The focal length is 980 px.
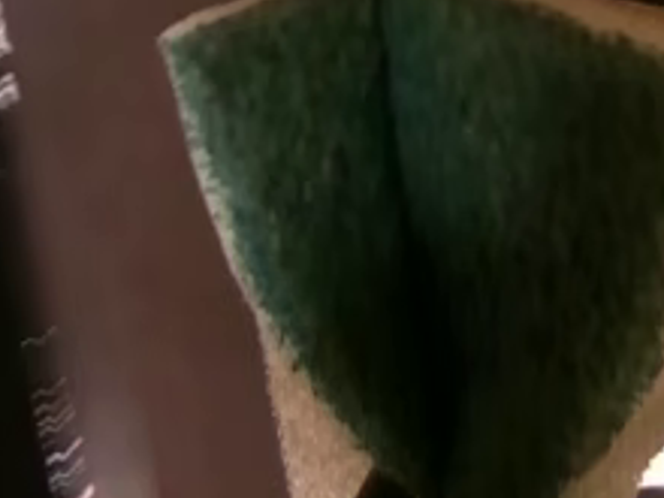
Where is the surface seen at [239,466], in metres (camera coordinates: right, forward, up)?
(-0.017, 0.201, -0.042)

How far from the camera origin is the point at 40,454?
20.3 cm

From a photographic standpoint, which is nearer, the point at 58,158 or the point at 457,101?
the point at 457,101

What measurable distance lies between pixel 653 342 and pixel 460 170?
0.072ft

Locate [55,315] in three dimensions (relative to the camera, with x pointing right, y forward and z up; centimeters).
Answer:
(-5.2, 19.7, -1.2)

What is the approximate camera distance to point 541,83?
0.273 feet

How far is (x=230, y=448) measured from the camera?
0.199 m

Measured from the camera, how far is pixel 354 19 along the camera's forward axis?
9.0 cm

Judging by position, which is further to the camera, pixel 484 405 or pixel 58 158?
pixel 58 158

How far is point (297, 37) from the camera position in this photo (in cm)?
9.0

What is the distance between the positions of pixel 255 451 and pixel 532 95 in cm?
13.0

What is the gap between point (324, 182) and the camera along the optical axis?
8.9cm

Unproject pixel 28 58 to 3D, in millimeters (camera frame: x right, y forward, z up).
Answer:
(-53, 177, 34)

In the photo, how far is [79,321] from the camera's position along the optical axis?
19.7cm

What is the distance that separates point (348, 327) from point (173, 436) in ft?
0.400

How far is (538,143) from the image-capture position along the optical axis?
83 millimetres

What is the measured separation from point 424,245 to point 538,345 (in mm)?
13

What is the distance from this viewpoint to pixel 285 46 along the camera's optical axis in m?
0.090
